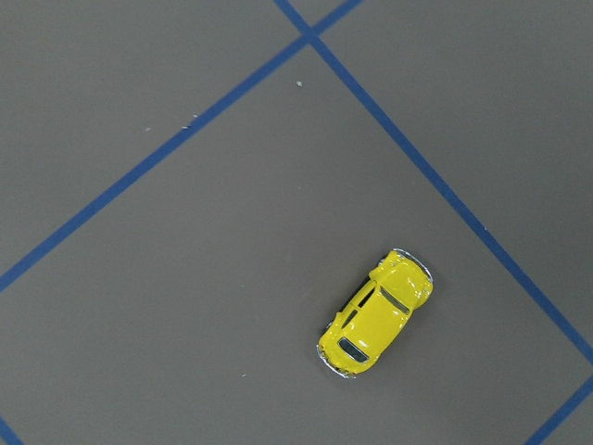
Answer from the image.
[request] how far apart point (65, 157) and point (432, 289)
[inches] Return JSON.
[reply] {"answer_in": 10.9}
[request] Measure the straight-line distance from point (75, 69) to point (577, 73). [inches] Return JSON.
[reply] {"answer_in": 14.6}
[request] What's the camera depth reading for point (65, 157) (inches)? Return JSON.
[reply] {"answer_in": 11.9}
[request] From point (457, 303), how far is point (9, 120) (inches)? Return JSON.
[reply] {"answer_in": 13.6}
